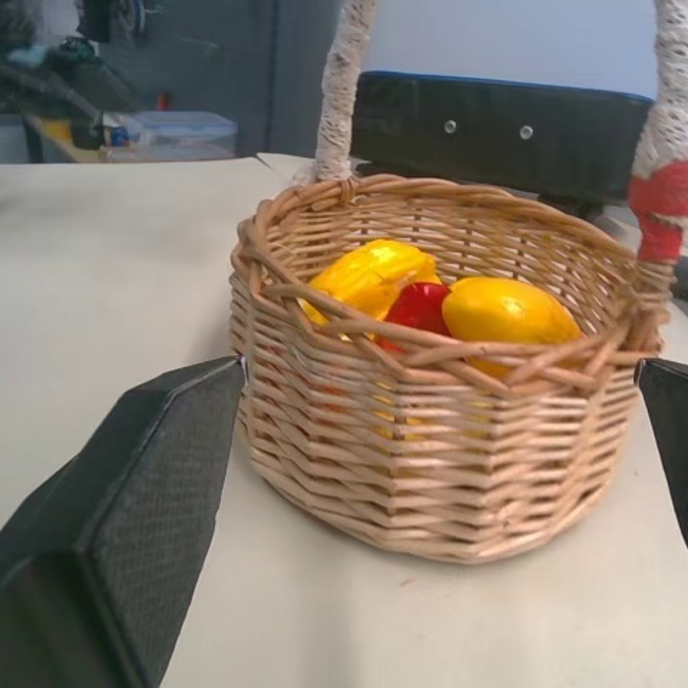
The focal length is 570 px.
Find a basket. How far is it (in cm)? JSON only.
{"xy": [439, 446], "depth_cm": 19.0}
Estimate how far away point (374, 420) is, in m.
0.192
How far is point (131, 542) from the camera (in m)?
0.059
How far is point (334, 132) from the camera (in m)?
0.301
